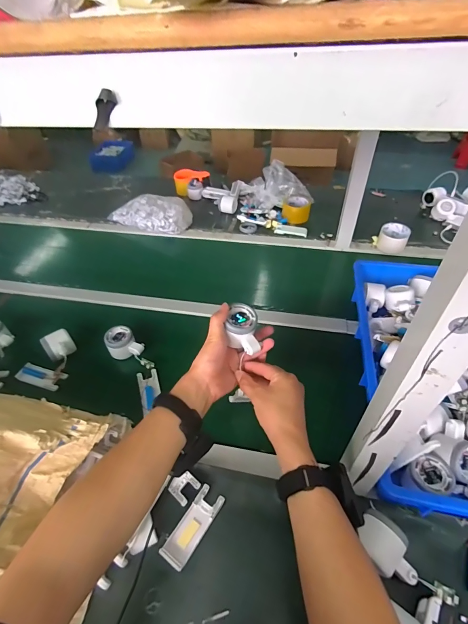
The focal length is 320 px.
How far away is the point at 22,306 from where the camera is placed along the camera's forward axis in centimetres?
91.2

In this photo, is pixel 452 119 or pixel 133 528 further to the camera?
pixel 133 528

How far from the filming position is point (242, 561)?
470mm

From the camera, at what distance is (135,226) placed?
45.65 inches

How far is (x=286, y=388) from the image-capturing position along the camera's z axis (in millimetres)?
436

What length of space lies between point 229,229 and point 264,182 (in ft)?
0.866

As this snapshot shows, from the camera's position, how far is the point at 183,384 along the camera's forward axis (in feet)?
1.460

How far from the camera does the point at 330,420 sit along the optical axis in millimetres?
619

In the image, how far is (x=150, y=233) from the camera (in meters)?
1.129

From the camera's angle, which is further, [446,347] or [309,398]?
[309,398]

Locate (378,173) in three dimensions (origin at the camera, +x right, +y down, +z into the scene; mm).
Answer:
(579, -555, 1282)

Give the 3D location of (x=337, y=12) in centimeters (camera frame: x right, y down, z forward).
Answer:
(5.0, -14.5, 15.5)

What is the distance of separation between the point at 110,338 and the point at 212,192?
0.846 m

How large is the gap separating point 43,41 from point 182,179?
1.211m

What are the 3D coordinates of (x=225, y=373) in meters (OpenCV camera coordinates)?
(-0.013, 0.097, 0.502)

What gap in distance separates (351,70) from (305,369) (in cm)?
54.8

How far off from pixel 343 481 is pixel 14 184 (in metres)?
1.779

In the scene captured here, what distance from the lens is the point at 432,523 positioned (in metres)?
0.463

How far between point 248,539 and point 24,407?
0.389 m

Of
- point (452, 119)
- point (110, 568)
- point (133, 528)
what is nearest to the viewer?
point (452, 119)

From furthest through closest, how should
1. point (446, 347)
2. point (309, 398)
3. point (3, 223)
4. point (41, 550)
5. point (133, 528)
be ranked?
point (3, 223) → point (309, 398) → point (133, 528) → point (41, 550) → point (446, 347)

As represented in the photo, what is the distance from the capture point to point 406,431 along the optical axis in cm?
34.2

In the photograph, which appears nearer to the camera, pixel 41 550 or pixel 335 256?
pixel 41 550
